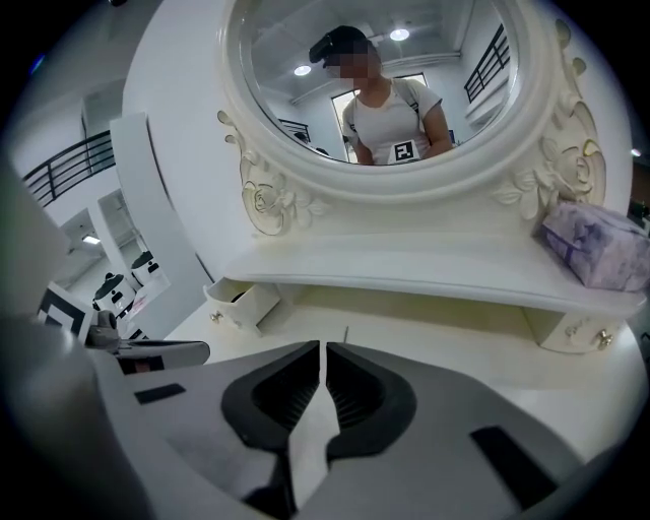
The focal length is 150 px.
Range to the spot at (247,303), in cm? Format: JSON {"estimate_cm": 21.8}
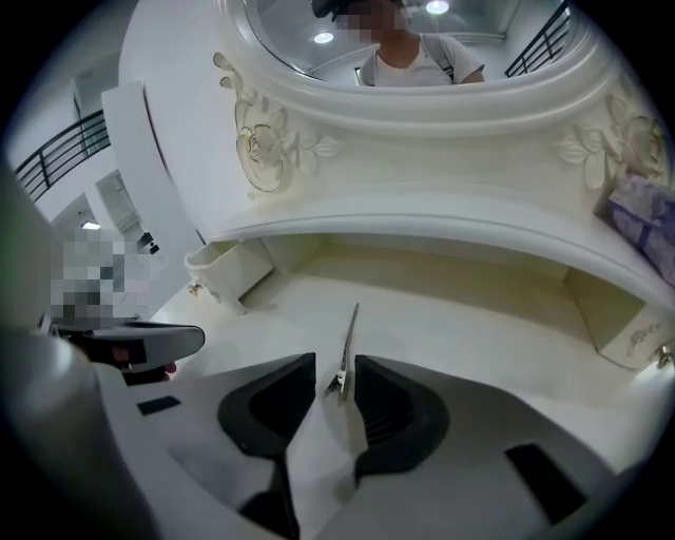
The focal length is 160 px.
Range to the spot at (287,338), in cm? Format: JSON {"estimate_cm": 14.4}
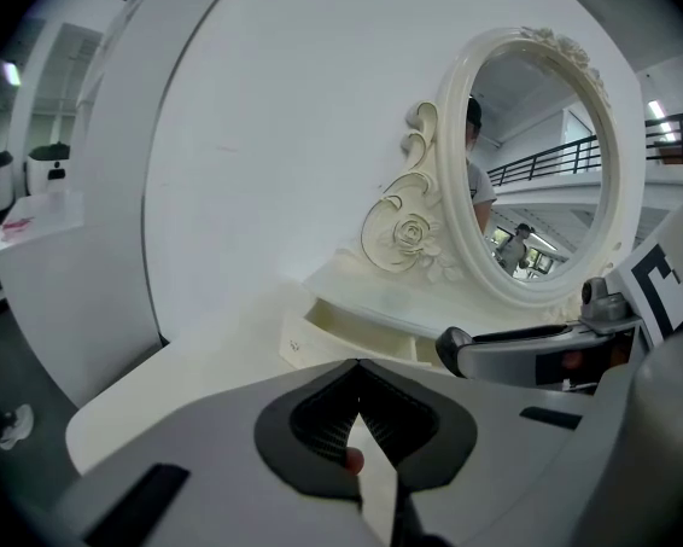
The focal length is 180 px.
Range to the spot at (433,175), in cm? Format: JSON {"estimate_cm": 25.6}
